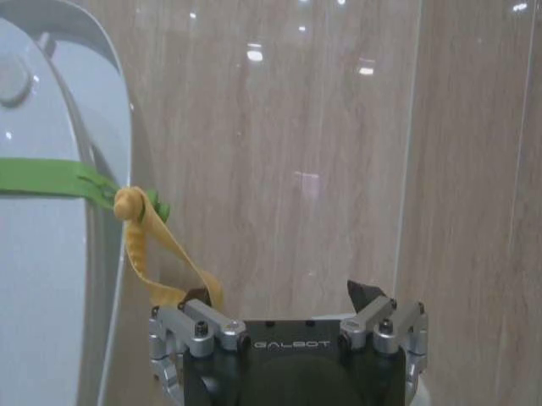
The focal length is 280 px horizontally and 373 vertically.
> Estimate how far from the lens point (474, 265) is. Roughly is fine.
0.30 m.
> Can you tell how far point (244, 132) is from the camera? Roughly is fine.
0.55 m.
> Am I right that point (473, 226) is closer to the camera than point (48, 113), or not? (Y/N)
N.
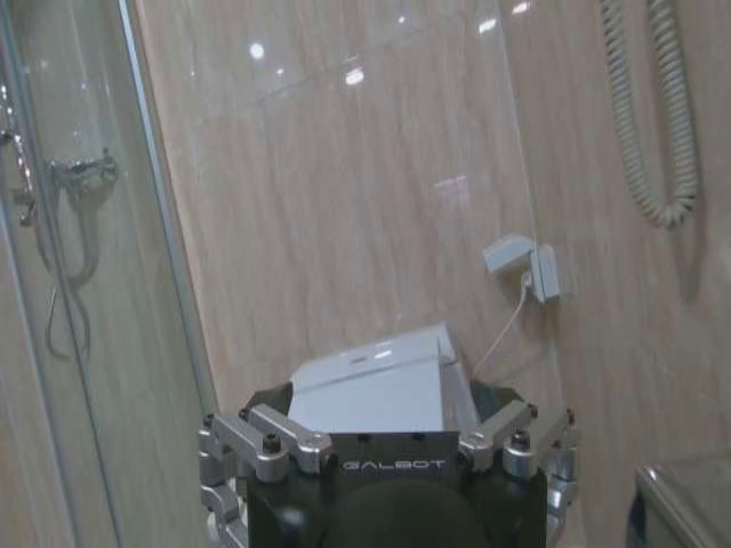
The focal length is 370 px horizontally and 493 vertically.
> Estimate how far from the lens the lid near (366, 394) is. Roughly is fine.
0.79 m.
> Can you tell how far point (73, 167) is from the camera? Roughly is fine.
0.98 m.
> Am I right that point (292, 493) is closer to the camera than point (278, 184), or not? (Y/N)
Y.
